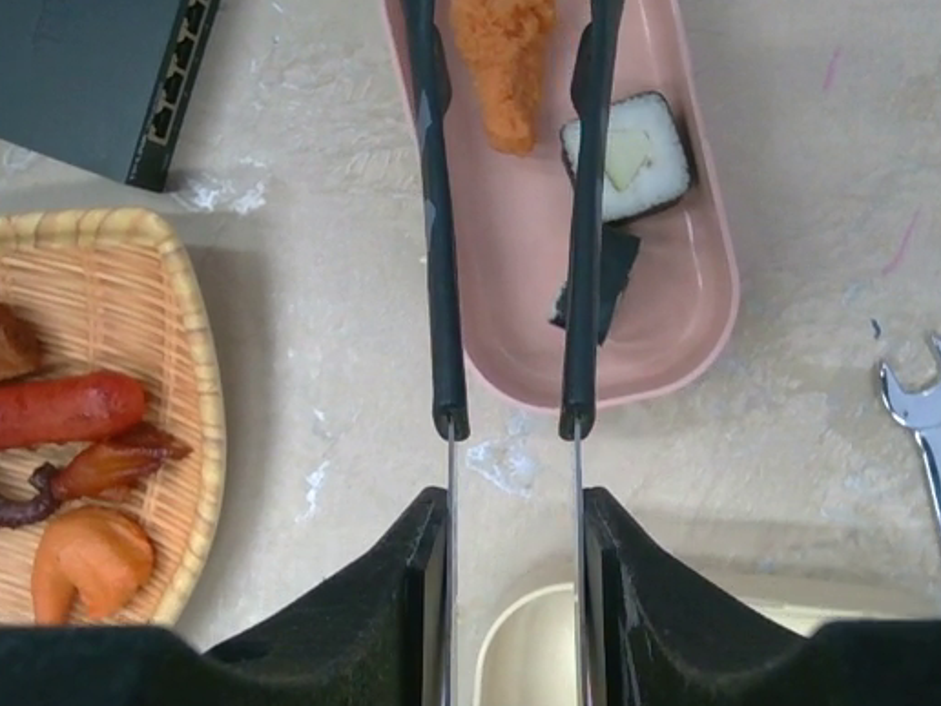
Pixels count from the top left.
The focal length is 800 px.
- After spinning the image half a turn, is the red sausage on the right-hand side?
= yes
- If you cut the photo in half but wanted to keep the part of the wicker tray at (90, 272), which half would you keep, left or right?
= left
